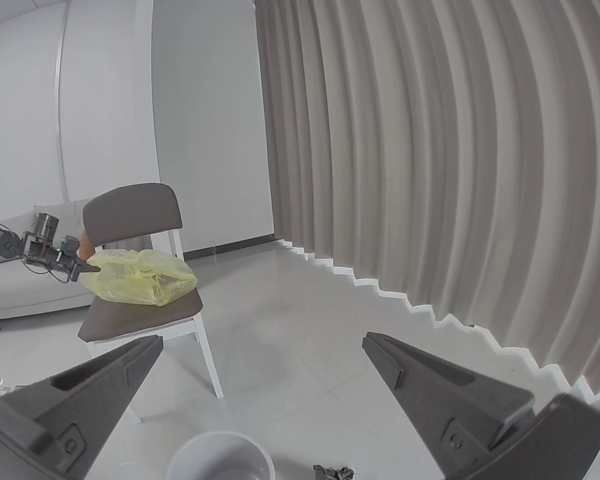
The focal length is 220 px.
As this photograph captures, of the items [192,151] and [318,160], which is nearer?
[318,160]

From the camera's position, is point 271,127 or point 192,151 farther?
point 271,127

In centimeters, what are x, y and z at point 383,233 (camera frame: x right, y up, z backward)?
(50.6, 3.6, -130.3)

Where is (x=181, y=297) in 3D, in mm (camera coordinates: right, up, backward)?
(-362, -183, -605)

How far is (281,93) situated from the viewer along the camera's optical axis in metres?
1.758

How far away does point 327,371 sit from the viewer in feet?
2.778

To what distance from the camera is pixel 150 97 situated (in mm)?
969

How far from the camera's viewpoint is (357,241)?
1465 millimetres

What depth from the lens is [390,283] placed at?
1.346 meters

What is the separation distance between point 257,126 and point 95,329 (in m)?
2.235

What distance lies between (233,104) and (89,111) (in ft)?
4.573

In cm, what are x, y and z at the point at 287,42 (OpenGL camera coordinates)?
(-3.5, 174.7, -152.2)

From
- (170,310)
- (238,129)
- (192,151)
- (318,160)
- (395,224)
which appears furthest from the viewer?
(238,129)

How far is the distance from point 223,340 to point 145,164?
1114 millimetres

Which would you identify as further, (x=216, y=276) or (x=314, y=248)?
(x=314, y=248)

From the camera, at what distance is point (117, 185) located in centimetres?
147.1

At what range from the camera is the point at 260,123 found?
211.6 centimetres

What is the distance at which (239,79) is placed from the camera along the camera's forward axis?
1.872 metres

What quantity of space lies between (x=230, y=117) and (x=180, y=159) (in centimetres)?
66.9

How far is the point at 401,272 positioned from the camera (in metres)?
1.301

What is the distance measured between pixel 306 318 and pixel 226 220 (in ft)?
4.522

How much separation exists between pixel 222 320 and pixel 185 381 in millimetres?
438

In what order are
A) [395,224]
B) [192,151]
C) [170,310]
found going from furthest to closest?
[192,151], [395,224], [170,310]
